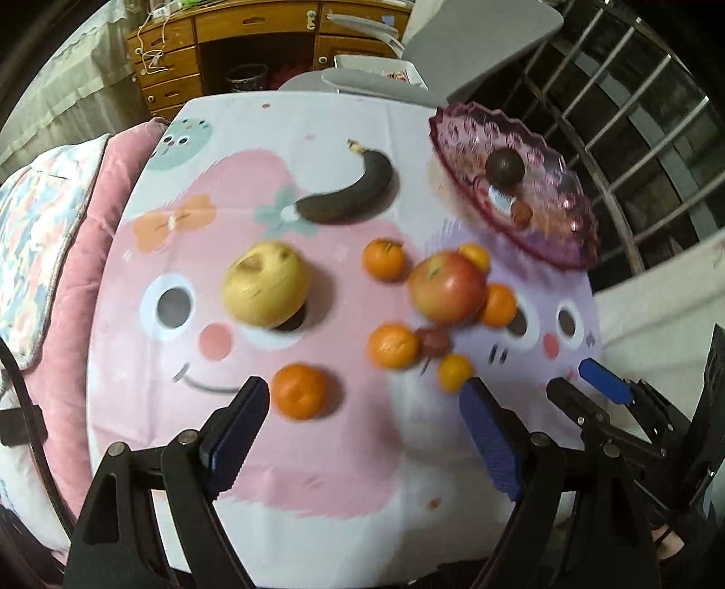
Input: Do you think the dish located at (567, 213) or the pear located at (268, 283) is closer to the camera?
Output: pear
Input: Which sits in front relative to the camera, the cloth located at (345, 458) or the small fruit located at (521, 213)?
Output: cloth
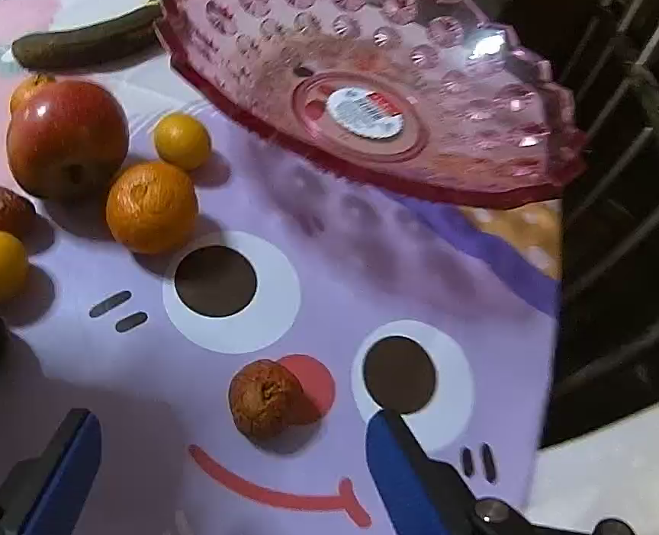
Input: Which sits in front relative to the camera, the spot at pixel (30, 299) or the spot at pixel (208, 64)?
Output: spot at pixel (30, 299)
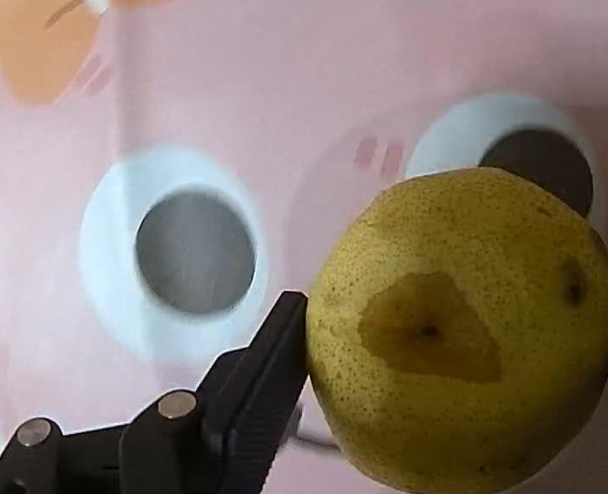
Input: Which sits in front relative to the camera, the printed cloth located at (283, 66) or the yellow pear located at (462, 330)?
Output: yellow pear
